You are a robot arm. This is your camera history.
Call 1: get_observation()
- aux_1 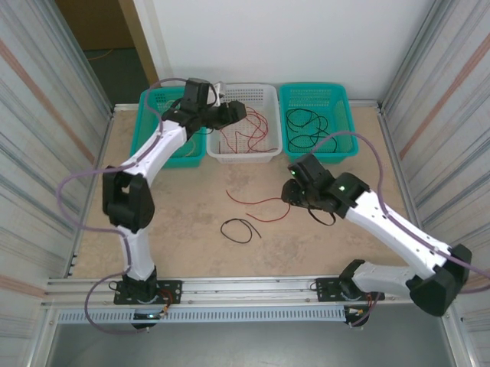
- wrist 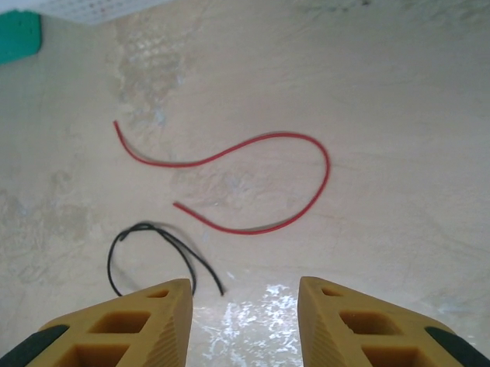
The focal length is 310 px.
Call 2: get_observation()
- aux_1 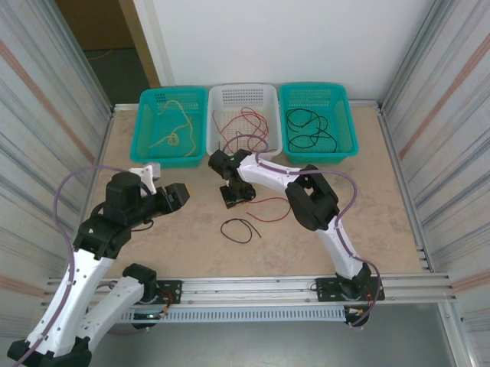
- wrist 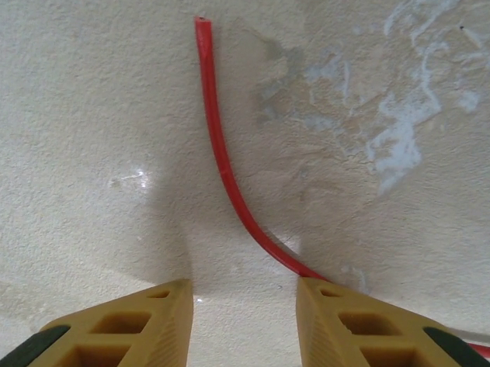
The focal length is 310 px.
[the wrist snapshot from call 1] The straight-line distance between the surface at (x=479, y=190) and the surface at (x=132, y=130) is 31.8cm.
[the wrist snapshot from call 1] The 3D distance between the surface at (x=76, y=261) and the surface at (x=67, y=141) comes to 14.1cm.
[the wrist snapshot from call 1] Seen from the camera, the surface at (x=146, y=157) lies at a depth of 32.1cm.
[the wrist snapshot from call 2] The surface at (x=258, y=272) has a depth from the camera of 9.4cm.
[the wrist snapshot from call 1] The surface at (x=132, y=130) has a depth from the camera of 32.7cm.
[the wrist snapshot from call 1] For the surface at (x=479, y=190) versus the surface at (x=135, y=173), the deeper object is the surface at (x=135, y=173).
